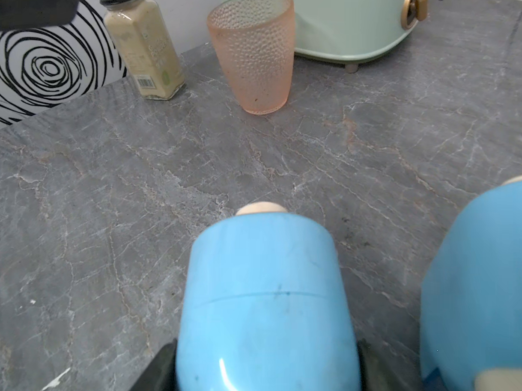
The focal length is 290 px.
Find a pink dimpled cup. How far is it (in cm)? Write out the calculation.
Position in the image: (256, 50)
Edge pixels: (220, 63), (294, 45)
Size in pixels = sqrt((294 - 220)**2 + (63 - 45)**2) = 76 px
Actual size ~ 6.5 cm
Distance from the camera = focal length * actual size / size in pixels = 290 * 6.5 / 76 = 24.8 cm
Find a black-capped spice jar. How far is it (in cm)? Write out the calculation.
Position in the image: (143, 36)
Edge pixels: (115, 47), (165, 25)
Size in pixels = sqrt((165 - 115)**2 + (47 - 25)**2) = 55 px
Actual size ~ 5.4 cm
Distance from the camera = focal length * actual size / size in pixels = 290 * 5.4 / 55 = 28.5 cm
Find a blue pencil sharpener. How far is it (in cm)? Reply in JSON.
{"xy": [264, 308], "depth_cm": 7.9}
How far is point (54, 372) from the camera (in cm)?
16.2
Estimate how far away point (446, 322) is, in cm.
10.3
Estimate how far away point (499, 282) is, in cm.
8.3
